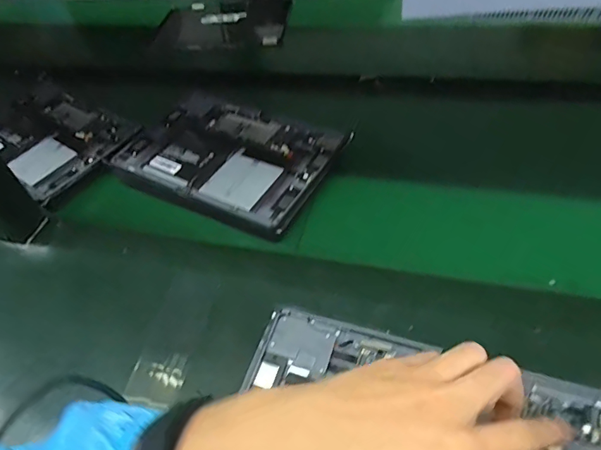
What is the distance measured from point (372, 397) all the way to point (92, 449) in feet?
0.50

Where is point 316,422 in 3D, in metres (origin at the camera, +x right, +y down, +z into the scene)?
(0.008, 0.100, 0.230)

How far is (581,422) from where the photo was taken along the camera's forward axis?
279 millimetres

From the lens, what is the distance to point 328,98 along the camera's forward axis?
0.67 metres

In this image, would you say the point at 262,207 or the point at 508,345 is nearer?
the point at 508,345

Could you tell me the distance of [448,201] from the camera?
544mm

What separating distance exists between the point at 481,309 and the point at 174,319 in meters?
0.28

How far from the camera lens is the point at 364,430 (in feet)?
0.74

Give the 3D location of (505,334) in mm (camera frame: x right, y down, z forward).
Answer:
(172, 92, 379)

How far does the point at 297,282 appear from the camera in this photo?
1.432ft

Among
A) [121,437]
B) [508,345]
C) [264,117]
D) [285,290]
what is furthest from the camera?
[264,117]

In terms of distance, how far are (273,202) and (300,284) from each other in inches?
4.09

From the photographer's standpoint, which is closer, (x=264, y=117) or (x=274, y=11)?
(x=264, y=117)

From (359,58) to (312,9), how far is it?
0.487 feet

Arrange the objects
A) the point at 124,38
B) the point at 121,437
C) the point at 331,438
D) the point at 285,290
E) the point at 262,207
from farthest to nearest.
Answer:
the point at 124,38
the point at 262,207
the point at 285,290
the point at 121,437
the point at 331,438

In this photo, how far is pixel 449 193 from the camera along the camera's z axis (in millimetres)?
547

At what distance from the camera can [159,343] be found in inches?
16.80

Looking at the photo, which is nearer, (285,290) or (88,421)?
(88,421)

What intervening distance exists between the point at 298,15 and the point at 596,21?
0.54 meters

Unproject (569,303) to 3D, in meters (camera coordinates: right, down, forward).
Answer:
(0.225, 0.066, 0.380)

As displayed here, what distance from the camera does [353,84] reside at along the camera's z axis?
67.3 cm

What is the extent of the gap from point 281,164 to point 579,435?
0.38 metres

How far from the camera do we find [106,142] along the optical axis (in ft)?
2.01
